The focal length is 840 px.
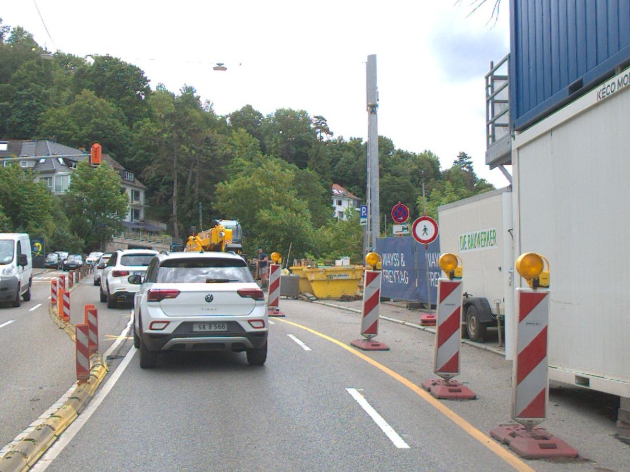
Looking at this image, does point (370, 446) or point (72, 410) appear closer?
point (370, 446)

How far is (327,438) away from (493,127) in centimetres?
579

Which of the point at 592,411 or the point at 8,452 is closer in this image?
the point at 8,452

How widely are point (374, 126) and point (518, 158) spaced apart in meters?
23.7

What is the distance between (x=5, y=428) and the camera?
7.54 m

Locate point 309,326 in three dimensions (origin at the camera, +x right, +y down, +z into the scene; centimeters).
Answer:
(-13, 184, 1790)

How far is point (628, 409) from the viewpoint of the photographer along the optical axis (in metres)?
7.36

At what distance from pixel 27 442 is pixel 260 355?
200 inches

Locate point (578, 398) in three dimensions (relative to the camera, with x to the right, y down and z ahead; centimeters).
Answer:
(293, 173, 943)

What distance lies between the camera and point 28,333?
17.0 metres

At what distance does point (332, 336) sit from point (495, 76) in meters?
6.11

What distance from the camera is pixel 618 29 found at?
776 cm

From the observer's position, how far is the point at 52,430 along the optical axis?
276 inches

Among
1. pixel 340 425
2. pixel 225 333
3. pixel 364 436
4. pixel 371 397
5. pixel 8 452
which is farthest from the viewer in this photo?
pixel 225 333

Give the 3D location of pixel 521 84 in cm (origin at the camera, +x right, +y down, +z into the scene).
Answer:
(252, -176, 1038)

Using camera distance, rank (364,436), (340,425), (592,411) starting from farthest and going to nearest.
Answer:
(592,411)
(340,425)
(364,436)

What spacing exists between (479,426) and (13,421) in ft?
14.2

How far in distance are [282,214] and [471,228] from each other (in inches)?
2152

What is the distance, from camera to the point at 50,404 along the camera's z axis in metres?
8.80

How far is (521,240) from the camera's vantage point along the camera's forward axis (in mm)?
10228

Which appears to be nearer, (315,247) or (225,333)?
(225,333)

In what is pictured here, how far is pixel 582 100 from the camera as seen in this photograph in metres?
8.51

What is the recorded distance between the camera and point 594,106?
8169 mm
